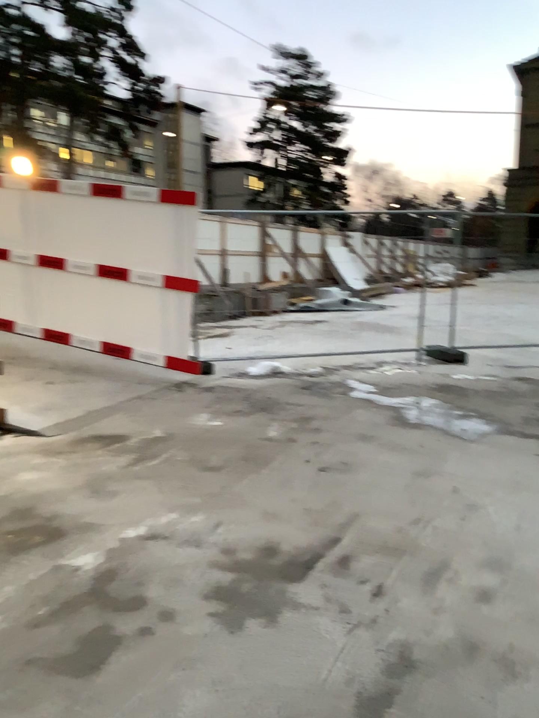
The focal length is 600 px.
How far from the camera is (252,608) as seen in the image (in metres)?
2.48

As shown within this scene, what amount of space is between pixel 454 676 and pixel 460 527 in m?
1.18

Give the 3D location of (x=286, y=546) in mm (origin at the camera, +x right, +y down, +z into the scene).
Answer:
(91, 987, 3002)

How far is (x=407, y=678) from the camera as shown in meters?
2.09

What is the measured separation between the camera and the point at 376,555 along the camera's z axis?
9.57ft

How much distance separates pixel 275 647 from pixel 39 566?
4.01 feet

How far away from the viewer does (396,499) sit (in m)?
3.55

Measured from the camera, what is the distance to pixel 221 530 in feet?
10.4

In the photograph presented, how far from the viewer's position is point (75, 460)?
4.17 m

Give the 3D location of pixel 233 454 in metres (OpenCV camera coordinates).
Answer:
(-0.25, 0.74, 4.29)

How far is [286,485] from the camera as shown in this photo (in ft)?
12.4

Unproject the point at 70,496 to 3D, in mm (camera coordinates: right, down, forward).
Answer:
(-1184, 869, 3562)

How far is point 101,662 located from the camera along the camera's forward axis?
2.14 meters

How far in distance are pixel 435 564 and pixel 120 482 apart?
6.49 ft

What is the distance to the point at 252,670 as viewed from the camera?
2.11 meters

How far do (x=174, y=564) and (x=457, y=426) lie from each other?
2.88 meters
